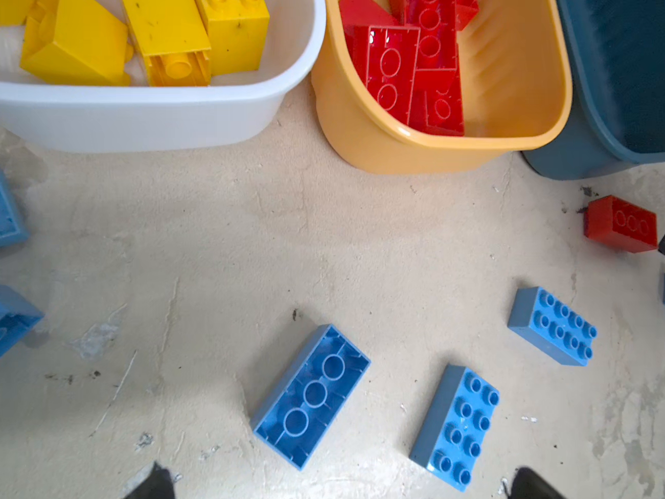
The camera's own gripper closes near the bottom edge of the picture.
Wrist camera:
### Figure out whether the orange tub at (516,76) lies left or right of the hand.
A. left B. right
B.

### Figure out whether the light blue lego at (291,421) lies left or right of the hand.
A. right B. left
B.

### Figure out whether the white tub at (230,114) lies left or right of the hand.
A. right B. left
B.

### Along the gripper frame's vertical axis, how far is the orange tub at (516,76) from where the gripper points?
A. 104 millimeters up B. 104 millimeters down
A.

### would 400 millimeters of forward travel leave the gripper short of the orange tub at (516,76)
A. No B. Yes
A.

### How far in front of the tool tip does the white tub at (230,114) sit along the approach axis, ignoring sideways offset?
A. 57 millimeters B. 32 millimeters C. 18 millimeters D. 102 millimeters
D.

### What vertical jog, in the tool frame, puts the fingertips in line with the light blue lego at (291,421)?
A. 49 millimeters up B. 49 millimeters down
B.

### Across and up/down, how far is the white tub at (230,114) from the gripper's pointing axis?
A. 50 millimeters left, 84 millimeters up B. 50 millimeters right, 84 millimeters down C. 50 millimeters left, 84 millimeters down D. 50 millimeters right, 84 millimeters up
A.

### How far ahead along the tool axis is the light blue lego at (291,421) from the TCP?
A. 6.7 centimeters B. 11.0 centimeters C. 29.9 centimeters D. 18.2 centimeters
A.

